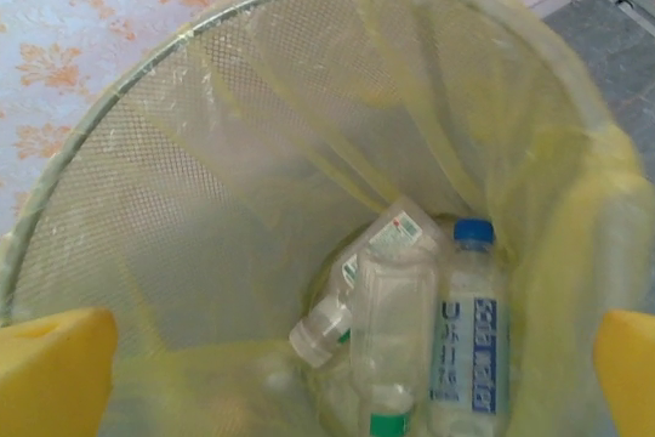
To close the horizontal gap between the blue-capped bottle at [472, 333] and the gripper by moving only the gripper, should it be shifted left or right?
Right.

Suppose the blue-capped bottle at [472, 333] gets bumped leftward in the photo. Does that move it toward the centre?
Yes.

